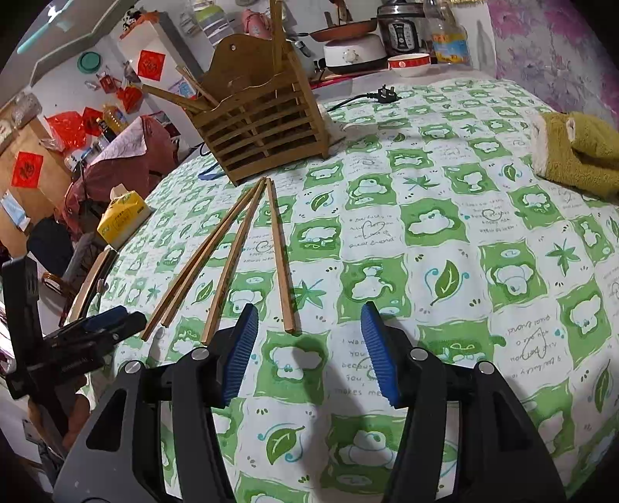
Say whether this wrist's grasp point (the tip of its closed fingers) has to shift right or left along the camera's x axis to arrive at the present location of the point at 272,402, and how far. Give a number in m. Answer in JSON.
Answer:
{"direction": "left", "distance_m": 0.022}

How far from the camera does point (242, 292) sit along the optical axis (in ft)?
0.577

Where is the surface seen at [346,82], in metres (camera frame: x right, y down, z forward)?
(0.114, -0.521, 0.611)

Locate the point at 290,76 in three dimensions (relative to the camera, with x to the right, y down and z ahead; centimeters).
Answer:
(-2.0, -18.0, 20.1)

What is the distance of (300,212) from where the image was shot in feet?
0.700

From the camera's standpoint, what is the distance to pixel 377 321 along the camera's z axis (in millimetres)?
92

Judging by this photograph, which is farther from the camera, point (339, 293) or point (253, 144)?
point (253, 144)

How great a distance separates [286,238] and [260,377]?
0.369 ft

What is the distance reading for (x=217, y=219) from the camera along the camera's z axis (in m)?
0.267

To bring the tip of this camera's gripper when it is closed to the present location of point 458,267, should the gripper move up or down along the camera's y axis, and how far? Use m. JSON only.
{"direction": "up", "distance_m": 0.025}

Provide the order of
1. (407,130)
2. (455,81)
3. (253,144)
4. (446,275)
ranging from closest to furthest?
(446,275)
(407,130)
(253,144)
(455,81)

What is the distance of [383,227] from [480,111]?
0.869 feet

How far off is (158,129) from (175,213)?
1850 mm

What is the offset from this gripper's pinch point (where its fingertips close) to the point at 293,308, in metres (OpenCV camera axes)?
(-0.011, 0.002, 0.020)

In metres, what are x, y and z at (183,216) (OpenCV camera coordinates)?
(-0.188, -0.046, 0.317)

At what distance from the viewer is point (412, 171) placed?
0.192 meters

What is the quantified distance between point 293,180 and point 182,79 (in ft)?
7.944

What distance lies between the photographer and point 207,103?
25.9cm

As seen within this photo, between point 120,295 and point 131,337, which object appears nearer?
point 131,337

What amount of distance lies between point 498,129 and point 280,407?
13.50 inches

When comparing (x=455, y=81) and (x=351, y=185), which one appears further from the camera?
(x=455, y=81)

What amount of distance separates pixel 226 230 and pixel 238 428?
0.193m

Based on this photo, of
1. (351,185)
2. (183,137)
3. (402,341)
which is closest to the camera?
(402,341)

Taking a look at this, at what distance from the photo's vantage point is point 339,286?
147 millimetres

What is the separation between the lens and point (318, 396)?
0.345ft

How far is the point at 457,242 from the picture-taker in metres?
0.131

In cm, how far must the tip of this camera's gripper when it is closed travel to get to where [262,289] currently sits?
5.5
